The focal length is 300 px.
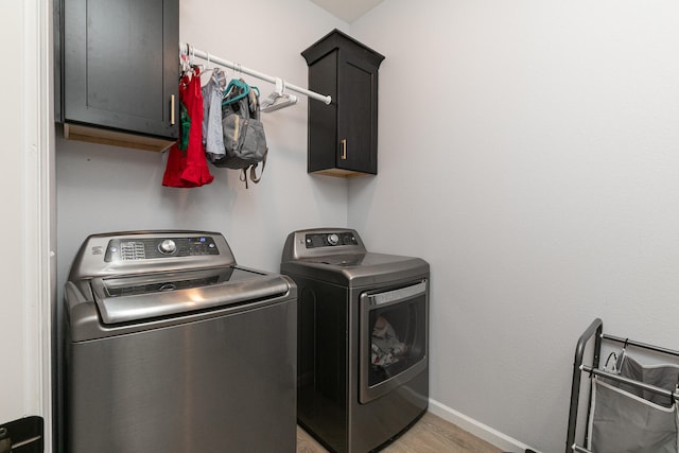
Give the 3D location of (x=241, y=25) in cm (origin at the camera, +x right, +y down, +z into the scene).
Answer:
(-59, -121, 182)

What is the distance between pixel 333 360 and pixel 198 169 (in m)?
1.12

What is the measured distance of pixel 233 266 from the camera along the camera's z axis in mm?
1497

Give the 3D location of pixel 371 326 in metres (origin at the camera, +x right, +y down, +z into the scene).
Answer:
(0.16, 0.50, 1.53)

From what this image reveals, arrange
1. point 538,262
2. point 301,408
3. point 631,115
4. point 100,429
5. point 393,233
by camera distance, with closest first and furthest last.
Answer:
point 100,429, point 631,115, point 538,262, point 301,408, point 393,233

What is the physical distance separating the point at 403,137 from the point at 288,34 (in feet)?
3.44

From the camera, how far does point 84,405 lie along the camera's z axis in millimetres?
781

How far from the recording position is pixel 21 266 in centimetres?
51

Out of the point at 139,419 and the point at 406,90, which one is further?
the point at 406,90

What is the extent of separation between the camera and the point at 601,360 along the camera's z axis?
1309mm

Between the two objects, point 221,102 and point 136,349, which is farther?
point 221,102

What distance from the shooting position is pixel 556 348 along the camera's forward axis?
55.8 inches

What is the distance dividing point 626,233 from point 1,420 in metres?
1.89

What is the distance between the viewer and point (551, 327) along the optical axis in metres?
1.43

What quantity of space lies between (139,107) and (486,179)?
5.46 feet

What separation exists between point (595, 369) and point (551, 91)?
1.20 m

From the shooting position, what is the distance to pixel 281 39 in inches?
79.4

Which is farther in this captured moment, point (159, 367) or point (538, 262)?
point (538, 262)

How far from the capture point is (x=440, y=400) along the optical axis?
1.86 m

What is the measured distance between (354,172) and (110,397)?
1.71 meters

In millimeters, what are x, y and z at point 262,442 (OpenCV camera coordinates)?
(-285, 802, 1122)

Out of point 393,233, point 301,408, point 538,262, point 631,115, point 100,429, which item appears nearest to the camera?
point 100,429

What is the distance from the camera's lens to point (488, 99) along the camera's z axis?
5.35 feet
